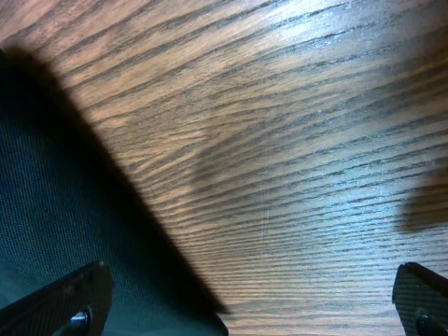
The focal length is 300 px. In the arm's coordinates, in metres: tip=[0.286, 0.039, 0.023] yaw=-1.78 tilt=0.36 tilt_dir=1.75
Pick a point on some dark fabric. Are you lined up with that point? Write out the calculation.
Dark fabric: pixel (49, 218)
Where the gripper would land: (280, 212)
Offset right in the picture ~ -0.100 m
Offset up in the picture ~ -0.012 m
Picture right, in the arm's axes = (cos(yaw), sin(yaw)) = (cos(-1.78), sin(-1.78)) = (-0.208, -0.978)
Picture up, in the arm's axes = (-sin(yaw), cos(yaw)) = (0.978, -0.208)
Move = offset right * picture right + offset up * picture up = -0.100 * (-0.208, -0.978) + (-0.012) * (0.978, -0.208) = (0.009, 0.100) m
Goal = tip + move = (0.286, 0.039) + (0.009, 0.100) = (0.295, 0.139) m
Distance to move = sqrt(0.009**2 + 0.100**2) = 0.100 m
Lined up (within 0.02 m)? 0.100 >= 0.02, so no
